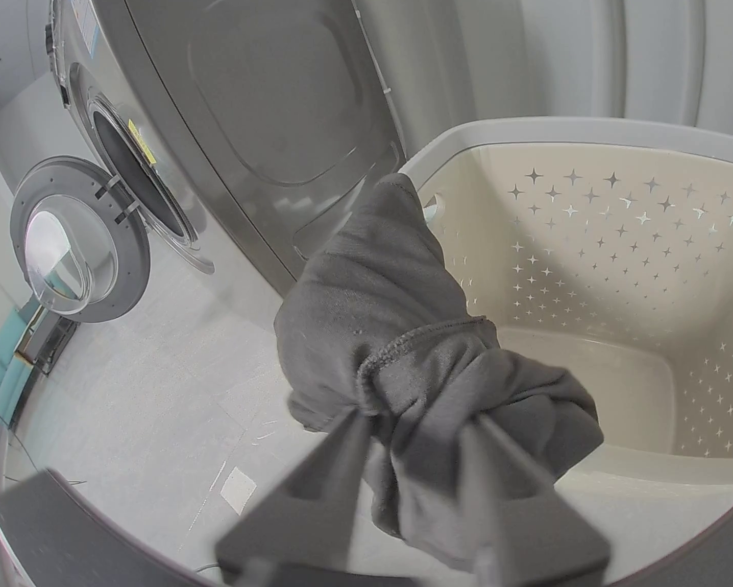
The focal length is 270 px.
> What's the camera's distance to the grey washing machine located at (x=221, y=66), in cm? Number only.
20.6
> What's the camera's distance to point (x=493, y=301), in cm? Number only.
38.1
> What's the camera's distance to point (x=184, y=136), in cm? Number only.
20.8
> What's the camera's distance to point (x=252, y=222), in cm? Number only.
29.2
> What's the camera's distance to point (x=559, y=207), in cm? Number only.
23.0
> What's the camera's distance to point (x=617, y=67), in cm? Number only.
25.0
